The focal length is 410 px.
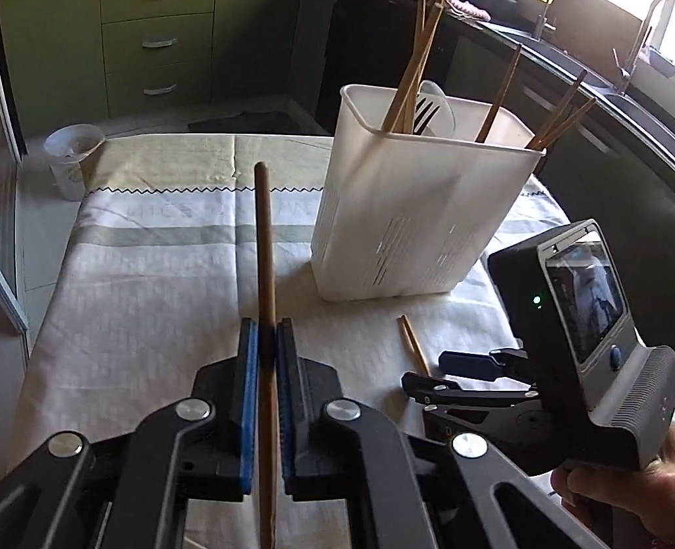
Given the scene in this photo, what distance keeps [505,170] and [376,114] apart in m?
0.10

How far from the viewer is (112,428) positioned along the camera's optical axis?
21.6 centimetres

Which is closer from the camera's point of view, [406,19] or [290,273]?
[290,273]

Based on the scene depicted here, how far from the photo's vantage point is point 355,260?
288 millimetres

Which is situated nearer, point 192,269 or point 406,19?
point 192,269

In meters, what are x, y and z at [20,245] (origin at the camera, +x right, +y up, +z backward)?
(-1.020, 0.071, -1.023)

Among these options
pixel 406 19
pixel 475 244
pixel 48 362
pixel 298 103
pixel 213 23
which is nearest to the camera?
pixel 48 362

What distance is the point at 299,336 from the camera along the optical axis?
300 mm

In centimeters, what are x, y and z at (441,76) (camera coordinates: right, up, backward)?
(33.7, 58.0, -109.8)

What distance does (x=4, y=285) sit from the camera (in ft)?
2.45

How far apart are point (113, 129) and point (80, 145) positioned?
0.999 feet

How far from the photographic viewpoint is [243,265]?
12.93 inches

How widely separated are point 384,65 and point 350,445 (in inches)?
55.75

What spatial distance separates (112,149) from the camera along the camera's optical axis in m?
0.39

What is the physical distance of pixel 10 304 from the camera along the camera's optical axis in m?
0.79

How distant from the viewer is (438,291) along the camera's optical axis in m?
0.35

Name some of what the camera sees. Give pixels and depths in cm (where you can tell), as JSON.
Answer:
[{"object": "pale striped cloth", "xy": [149, 275], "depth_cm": 29.8}, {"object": "brown chopstick", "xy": [265, 249], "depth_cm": 13.7}, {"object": "dark spatula", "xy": [426, 111], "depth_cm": 25.9}, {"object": "white slotted utensil holder", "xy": [413, 209], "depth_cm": 25.7}, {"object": "sink", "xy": [650, 111]}, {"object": "white bin", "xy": [74, 160]}]

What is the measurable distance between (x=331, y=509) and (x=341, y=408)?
7.27 inches
